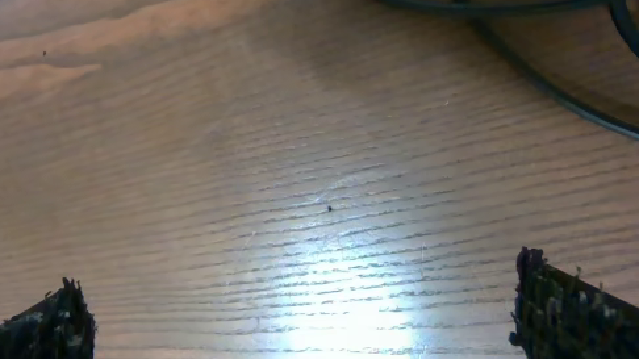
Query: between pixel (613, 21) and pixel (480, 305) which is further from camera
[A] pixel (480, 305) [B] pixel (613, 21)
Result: [A] pixel (480, 305)
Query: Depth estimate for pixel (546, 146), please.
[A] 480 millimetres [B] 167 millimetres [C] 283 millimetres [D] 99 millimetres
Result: [B] 167 millimetres
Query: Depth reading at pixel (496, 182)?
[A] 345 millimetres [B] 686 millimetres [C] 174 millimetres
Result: [C] 174 millimetres
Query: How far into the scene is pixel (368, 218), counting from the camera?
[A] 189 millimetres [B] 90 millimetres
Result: [A] 189 millimetres
